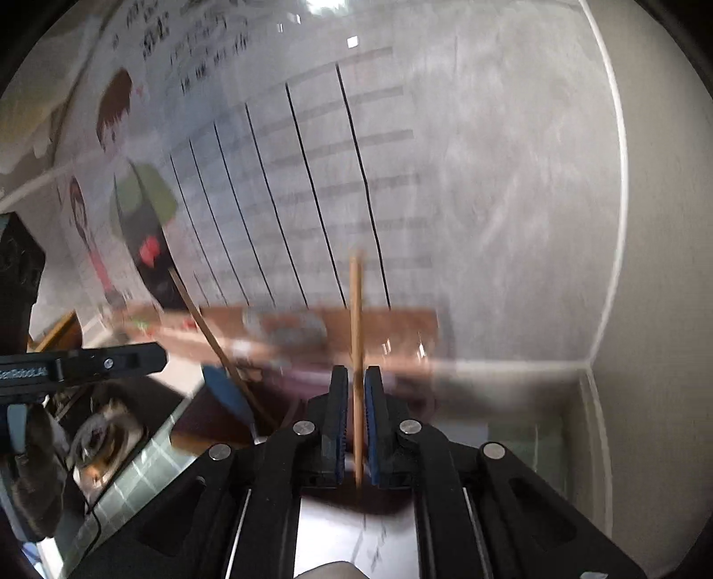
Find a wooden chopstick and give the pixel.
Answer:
(355, 356)

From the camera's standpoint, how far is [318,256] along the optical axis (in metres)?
0.225

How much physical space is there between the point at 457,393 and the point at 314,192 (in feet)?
0.706

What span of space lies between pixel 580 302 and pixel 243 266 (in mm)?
310

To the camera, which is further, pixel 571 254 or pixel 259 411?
pixel 259 411

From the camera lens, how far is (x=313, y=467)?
0.067 m

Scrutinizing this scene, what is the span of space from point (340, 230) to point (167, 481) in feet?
1.130

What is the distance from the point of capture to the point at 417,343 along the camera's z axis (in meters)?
0.237

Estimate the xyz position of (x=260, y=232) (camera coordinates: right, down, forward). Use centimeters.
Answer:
(-8.6, -6.3, 23.2)

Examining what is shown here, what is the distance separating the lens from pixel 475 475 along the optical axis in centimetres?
6.3

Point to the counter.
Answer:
(143, 481)

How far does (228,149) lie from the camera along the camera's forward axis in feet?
0.631

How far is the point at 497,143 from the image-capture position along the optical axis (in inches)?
5.10

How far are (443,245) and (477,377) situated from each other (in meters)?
0.124

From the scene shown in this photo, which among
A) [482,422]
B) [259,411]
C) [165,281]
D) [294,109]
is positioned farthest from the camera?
[165,281]

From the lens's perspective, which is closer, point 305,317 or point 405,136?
point 405,136

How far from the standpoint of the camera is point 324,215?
0.660 ft

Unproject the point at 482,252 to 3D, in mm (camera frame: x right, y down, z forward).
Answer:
(88, -34, 174)

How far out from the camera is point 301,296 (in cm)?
25.8
